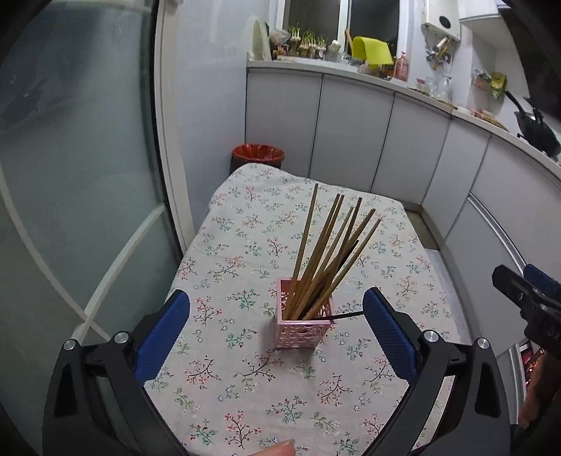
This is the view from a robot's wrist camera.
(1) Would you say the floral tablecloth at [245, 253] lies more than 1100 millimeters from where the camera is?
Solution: Nope
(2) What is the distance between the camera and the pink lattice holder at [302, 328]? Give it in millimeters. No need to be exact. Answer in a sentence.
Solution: The depth is 259 millimeters.
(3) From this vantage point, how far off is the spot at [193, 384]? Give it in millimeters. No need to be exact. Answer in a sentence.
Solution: It's 242 millimeters away.
